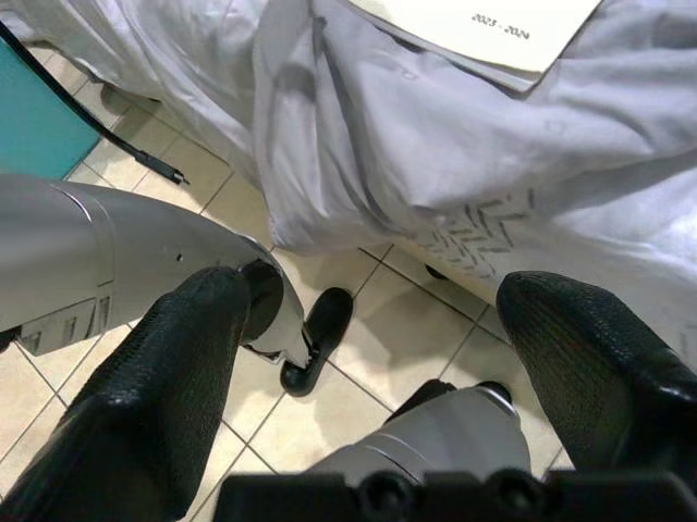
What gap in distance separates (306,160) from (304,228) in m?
0.08

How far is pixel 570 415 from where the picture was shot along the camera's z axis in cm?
7.7

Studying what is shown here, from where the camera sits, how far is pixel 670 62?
21.8cm

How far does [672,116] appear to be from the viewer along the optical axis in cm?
21.7

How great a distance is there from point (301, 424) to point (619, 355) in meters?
0.73

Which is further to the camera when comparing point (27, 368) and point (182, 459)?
point (27, 368)

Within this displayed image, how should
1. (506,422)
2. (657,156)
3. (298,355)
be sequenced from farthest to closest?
(298,355) > (506,422) > (657,156)

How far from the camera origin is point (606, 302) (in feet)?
0.25

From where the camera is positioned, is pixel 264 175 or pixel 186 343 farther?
pixel 264 175

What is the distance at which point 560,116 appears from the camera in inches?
8.92

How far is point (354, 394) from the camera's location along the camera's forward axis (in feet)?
2.37

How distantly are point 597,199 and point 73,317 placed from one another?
31.7 centimetres

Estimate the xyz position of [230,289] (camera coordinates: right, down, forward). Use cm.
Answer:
(-2.5, 0.7, 9.2)

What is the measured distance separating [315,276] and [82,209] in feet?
1.96

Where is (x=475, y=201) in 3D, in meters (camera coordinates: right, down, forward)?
(0.070, -0.031, 0.241)

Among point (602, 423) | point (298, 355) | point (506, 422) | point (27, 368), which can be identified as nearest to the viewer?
point (602, 423)

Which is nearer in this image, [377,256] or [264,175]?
[264,175]

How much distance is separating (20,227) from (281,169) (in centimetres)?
20.2

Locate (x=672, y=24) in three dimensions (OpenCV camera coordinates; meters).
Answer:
(0.166, -0.120, 0.222)

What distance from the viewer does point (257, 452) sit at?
2.449 ft

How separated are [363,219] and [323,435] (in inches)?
19.67

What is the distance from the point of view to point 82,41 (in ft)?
2.03

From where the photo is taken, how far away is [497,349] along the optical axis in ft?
2.23
